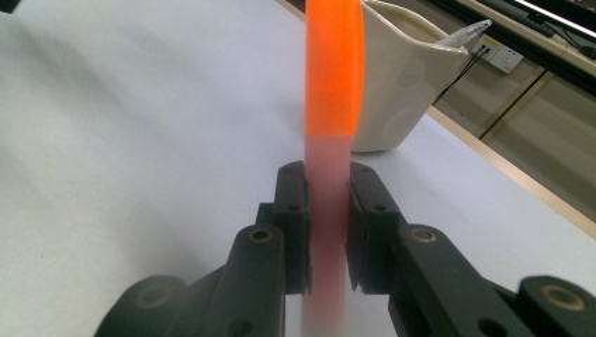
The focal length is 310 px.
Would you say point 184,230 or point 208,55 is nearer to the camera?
point 184,230

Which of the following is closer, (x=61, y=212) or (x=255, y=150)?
(x=61, y=212)

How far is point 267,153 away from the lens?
0.24 meters

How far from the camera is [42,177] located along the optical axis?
0.539ft

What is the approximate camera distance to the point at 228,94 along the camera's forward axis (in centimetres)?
27.8

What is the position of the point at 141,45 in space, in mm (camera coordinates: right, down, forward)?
(-146, -116, 284)

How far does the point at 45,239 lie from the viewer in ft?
0.47

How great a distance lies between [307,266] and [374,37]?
0.630ft

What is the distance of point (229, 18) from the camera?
0.40 meters

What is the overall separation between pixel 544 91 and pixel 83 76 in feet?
4.81

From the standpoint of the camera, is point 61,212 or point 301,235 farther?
point 61,212

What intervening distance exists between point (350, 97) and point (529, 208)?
0.34m

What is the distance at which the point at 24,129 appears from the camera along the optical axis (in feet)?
0.59

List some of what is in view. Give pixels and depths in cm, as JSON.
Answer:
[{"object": "cream holder", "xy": [399, 84], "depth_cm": 22.3}]

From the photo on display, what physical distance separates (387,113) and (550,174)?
1389 millimetres

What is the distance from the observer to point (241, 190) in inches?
8.12

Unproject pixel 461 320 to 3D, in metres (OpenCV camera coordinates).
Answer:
(0.025, 0.023, 0.046)

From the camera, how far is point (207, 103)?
25.8 centimetres
